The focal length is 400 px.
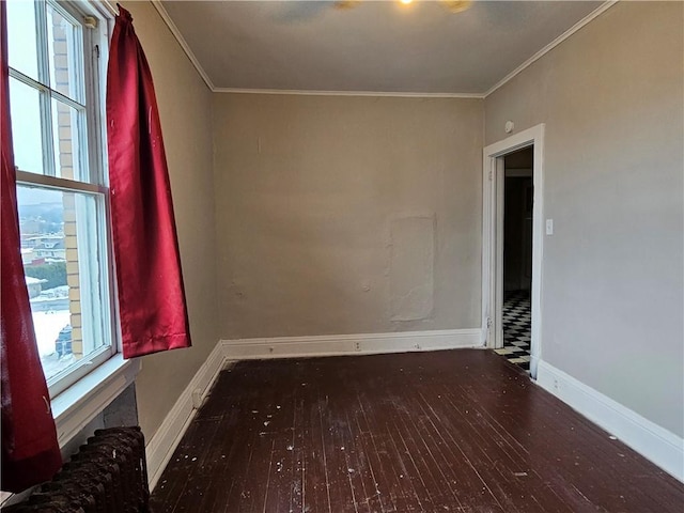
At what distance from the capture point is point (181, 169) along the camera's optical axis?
8.61 feet

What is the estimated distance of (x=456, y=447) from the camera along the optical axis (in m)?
2.29

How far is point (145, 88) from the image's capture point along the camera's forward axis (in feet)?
5.65

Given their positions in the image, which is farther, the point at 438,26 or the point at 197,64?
the point at 197,64

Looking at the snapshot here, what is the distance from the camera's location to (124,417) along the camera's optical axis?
5.83ft

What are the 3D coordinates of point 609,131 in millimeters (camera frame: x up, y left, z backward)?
(748, -1609, -2408)

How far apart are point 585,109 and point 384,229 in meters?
1.90

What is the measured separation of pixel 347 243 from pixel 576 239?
6.38 ft

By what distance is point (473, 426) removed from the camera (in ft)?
8.25

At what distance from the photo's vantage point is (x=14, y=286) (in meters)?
0.93

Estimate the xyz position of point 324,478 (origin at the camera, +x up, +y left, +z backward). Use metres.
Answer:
(-1.12, 0.09, -2.02)

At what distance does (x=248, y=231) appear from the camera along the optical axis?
3.81 metres

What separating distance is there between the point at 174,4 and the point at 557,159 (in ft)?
8.75

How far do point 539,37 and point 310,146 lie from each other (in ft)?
6.62

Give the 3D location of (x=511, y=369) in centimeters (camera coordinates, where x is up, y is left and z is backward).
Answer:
(-98, -147, -349)

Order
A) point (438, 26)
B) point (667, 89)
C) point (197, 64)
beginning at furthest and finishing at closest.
1. point (197, 64)
2. point (438, 26)
3. point (667, 89)

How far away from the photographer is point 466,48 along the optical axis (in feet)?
9.49

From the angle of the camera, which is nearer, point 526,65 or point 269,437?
point 269,437

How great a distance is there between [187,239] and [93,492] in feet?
5.75

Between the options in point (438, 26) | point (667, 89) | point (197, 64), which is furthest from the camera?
point (197, 64)

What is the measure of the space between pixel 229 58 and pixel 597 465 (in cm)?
349

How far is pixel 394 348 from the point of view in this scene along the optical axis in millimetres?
4016

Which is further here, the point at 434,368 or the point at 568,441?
the point at 434,368
